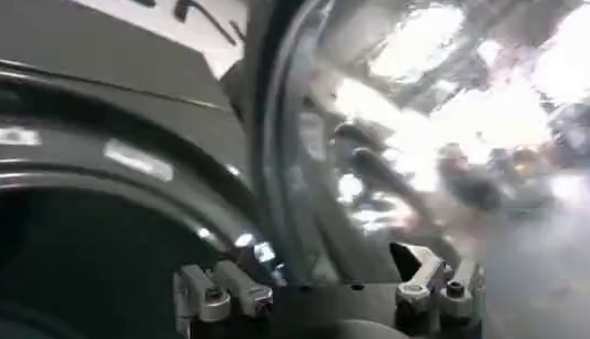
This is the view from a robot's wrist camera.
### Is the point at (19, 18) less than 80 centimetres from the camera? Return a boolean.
True

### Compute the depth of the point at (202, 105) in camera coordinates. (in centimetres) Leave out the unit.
53.4

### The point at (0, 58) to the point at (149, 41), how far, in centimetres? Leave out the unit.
21.5

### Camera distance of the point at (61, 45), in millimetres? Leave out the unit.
396

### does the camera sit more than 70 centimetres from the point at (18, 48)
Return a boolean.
False

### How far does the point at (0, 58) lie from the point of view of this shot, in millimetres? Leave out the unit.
334

